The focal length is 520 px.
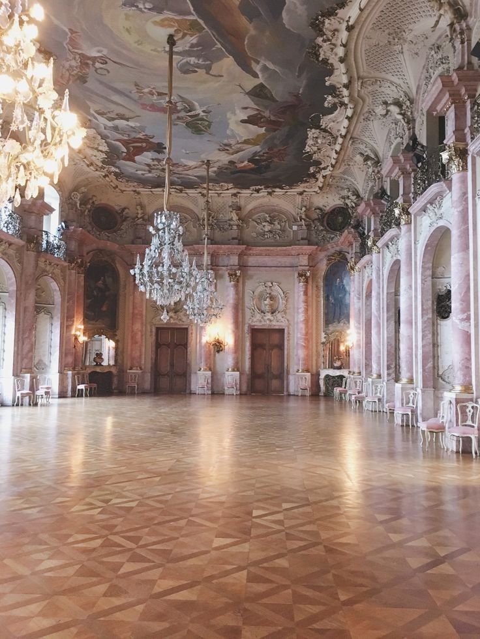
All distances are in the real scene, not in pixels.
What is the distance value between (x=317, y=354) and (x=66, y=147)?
17120 mm

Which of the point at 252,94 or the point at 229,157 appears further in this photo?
the point at 229,157

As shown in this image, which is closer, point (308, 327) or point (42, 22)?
point (42, 22)

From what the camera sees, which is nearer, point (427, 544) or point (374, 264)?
point (427, 544)

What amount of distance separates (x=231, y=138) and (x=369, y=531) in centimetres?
1417

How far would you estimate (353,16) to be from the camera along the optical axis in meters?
9.84

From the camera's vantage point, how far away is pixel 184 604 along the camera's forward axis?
9.68 feet

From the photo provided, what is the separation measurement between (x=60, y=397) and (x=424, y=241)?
1295cm

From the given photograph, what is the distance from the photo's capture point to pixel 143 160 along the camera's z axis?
18.2 metres

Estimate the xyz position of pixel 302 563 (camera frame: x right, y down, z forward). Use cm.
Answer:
(43, 170, 360)

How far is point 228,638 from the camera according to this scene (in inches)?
103

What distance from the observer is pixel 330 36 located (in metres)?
10.5

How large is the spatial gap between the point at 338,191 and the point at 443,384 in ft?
38.1

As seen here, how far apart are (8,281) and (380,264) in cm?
1114

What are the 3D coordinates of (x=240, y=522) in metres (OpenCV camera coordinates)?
(0.00, 1.76, 4.47)

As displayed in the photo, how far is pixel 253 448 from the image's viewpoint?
815 centimetres

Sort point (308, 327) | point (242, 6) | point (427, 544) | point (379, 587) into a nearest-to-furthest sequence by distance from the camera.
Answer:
1. point (379, 587)
2. point (427, 544)
3. point (242, 6)
4. point (308, 327)

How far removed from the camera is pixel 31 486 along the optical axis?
555cm

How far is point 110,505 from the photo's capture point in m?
4.91

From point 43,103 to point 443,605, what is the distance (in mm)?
5395

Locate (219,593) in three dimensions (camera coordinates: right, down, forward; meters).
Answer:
(-0.12, 1.65, 3.09)

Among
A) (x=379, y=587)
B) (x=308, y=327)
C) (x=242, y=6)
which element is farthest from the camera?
(x=308, y=327)

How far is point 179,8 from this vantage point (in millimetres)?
9945
